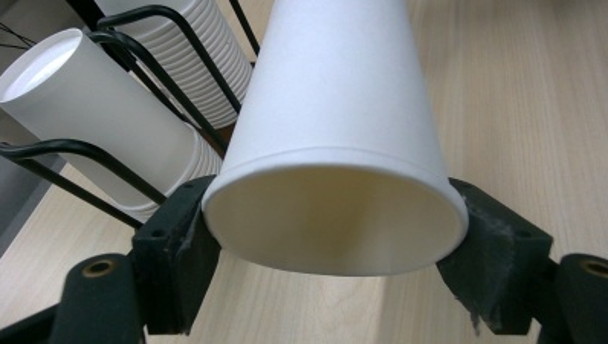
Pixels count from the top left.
What's the depth of the surface at column 362, row 326 in this frame? Answer: Seen from the camera, the surface at column 362, row 326 lies at a depth of 18.2cm.
Which is farther out, the surface at column 119, row 251 or the surface at column 365, row 338? Answer: Of the surface at column 119, row 251 and the surface at column 365, row 338, the one sitting further away is the surface at column 119, row 251.
Judging from the image, how far is the surface at column 581, row 64 from the surface at column 376, row 29? Answer: Going straight from the surface at column 581, row 64 to the surface at column 376, row 29 covers 23.0cm.
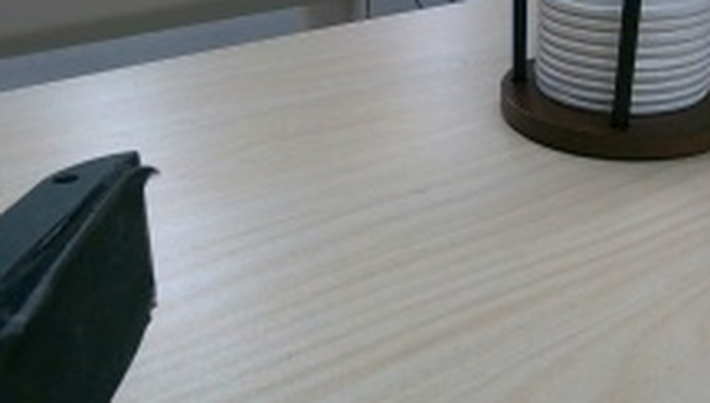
What's the depth of the surface at column 561, row 339 in this frame? Answer: Seen from the camera, the surface at column 561, row 339 lies at a depth of 19.4cm.
Which is farther out, the surface at column 551, row 309 or the surface at column 220, row 168? Answer: Of the surface at column 551, row 309 and the surface at column 220, row 168, the one sitting further away is the surface at column 220, row 168.
Judging from the image, how far is the surface at column 551, row 309 from the surface at column 489, row 86? Answer: Going straight from the surface at column 551, row 309 to the surface at column 489, row 86 covers 17.5cm.
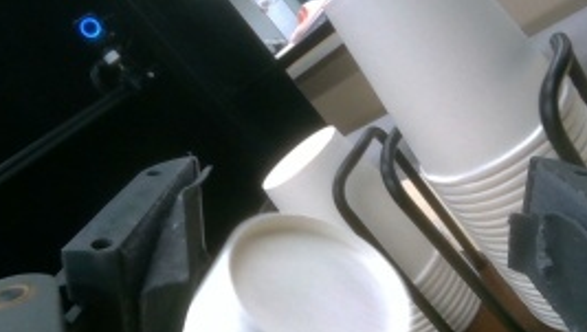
What's the depth of the surface at column 95, row 117 in this frame? Answer: Seen from the camera, the surface at column 95, row 117 lies at a depth of 143.6cm.
Which is farther out, the surface at column 284, row 207 or the surface at column 141, row 117? Answer: Of the surface at column 284, row 207 and the surface at column 141, row 117, the one sitting further away is the surface at column 141, row 117.
Judging from the image, how far is the surface at column 95, row 194 from the surface at column 126, row 102? Answer: Going straight from the surface at column 95, row 194 to the surface at column 126, row 102 covers 29.3cm.
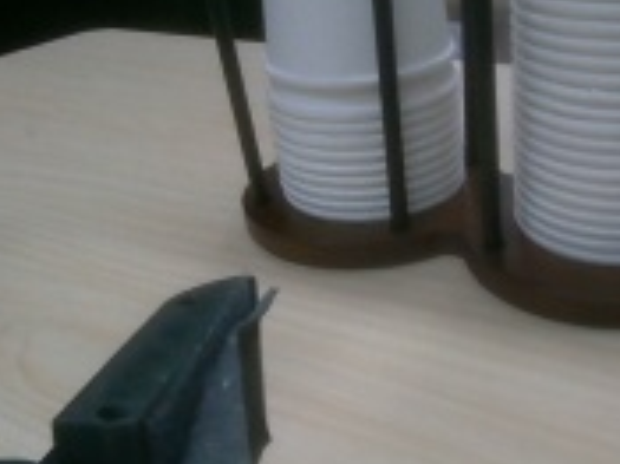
What's the depth of the surface at column 458, row 391 in this frame? Answer: Seen from the camera, the surface at column 458, row 391 lies at a depth of 21.8cm.
Which is farther out, the surface at column 58, row 260 or the surface at column 455, row 377? Answer: Of the surface at column 58, row 260 and the surface at column 455, row 377, the one sitting further away is the surface at column 58, row 260.
Judging from the image, how far is the surface at column 614, row 232 from the surface at column 458, row 391? Answer: Going straight from the surface at column 614, row 232 to the surface at column 458, row 391 covers 7.4cm.
